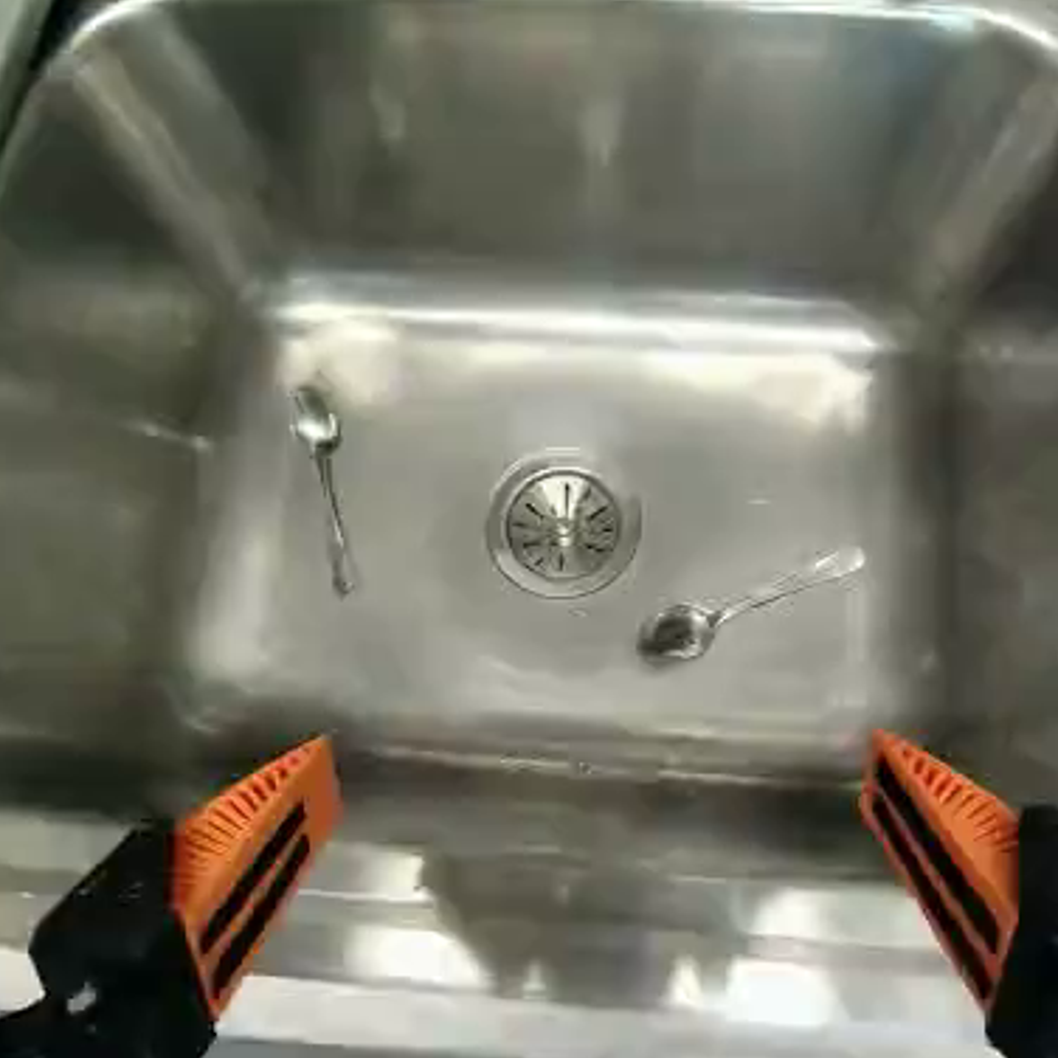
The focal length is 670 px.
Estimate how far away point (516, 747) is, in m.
0.439
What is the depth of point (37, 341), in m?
0.340
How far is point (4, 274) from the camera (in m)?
0.320
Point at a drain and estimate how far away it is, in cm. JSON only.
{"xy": [558, 521], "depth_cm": 48.6}
